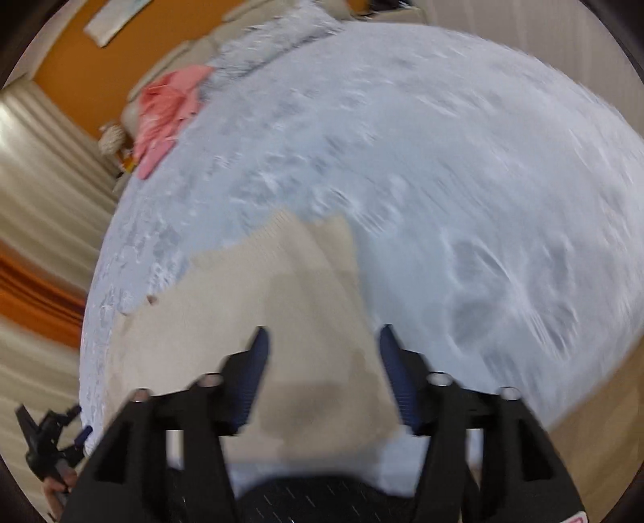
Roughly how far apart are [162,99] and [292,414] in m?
1.63

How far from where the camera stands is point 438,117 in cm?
27.4

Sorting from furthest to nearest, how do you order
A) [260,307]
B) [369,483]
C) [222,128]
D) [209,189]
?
[222,128]
[209,189]
[260,307]
[369,483]

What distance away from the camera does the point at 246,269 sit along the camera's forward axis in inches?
11.56

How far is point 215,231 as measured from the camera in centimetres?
36.5

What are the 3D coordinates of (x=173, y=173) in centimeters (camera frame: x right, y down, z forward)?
(-47.8, -31.1, 64.7)

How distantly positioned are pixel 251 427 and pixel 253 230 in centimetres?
24.0

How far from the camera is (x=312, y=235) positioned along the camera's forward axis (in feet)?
0.89

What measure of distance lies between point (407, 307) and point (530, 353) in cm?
11.9

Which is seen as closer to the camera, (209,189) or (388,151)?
(388,151)

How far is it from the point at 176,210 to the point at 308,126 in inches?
13.42

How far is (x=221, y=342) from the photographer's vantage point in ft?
0.87

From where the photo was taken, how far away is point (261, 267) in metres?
0.28

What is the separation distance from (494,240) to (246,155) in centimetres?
44.1

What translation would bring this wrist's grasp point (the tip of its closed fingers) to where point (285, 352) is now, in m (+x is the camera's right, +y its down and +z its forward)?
(-0.037, 0.041, 0.098)

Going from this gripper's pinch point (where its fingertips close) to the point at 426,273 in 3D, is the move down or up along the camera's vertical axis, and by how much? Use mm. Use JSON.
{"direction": "up", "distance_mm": 34}

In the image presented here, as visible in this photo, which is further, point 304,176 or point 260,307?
point 304,176

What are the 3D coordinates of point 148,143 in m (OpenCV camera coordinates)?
(-0.981, -0.715, 1.010)

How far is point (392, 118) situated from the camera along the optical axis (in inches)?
12.22

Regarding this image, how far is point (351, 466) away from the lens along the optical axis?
0.16 meters

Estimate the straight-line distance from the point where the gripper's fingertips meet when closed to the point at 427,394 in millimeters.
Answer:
66

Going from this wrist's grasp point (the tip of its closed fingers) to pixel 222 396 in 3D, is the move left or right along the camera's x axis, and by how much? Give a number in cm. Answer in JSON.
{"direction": "left", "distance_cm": 3.6}

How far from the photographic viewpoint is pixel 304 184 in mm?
317

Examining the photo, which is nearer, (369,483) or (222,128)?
(369,483)

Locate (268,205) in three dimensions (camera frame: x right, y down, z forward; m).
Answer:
(-0.075, -0.089, 0.329)

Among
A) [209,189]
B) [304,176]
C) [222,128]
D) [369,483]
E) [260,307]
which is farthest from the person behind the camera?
[222,128]

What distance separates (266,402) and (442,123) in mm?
394
